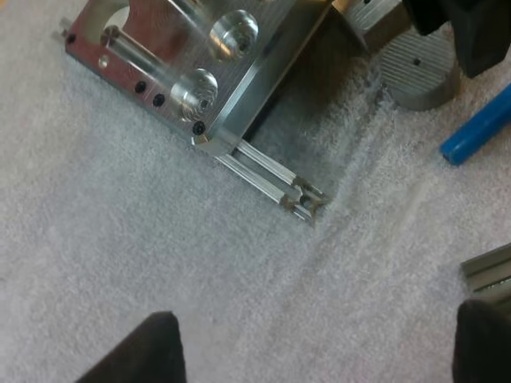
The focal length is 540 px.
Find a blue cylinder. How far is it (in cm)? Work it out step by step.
Position in the image: (501, 111)
Opposite edges: (477, 113), (495, 134)
Size in the image = √((495 - 477)² + (134 - 113)²) = 28 px
Real size ≈ 1.8 cm
Depth = focal length · real size / size in the image = 540 · 1.8 / 28 = 34.7 cm
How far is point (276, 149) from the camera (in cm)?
42.4
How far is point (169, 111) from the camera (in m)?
0.399
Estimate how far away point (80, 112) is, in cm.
51.1
